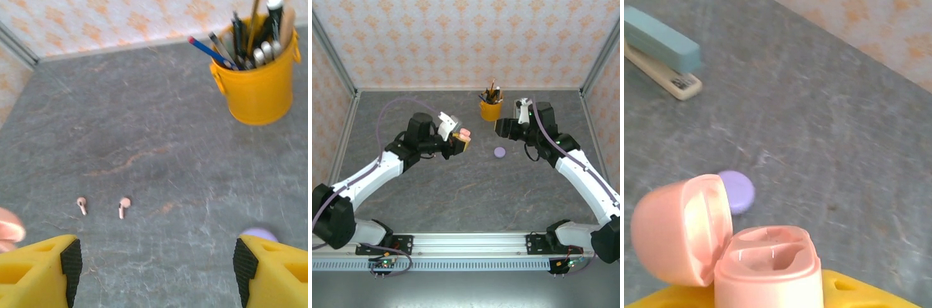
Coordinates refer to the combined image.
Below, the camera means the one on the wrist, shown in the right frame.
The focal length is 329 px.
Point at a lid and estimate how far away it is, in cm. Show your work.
Location: (678, 231)
Opposite edges: (681, 181), (681, 284)
Size in pixels = 284 - 181 = 103 px
Actual size ≈ 2.0 cm
Distance = focal length × actual size / size in pixels = 329 × 2.0 / 103 = 6.4 cm
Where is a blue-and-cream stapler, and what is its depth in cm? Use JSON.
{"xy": [653, 49], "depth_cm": 39.3}
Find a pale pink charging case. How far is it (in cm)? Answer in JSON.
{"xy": [767, 299], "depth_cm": 5.2}
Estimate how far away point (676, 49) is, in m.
0.376
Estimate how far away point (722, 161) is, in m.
0.379
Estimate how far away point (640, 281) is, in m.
0.280
